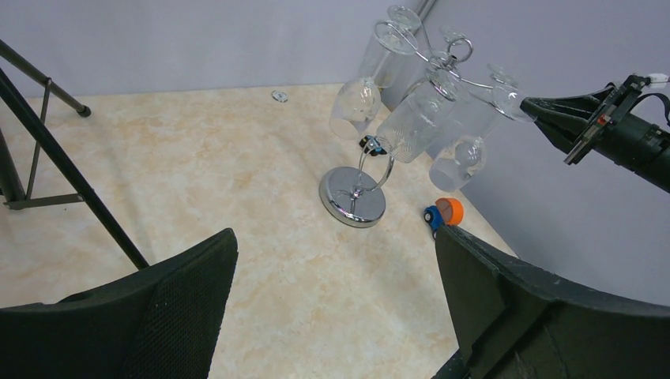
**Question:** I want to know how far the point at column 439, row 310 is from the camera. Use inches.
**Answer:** approximately 24.9 in

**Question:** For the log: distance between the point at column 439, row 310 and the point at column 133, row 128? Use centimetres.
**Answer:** approximately 64.3 cm

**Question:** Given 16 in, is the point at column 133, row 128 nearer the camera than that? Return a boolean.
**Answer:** false

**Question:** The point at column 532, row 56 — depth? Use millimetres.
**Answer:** approximately 777 mm

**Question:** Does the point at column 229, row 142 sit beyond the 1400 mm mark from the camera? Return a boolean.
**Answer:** false

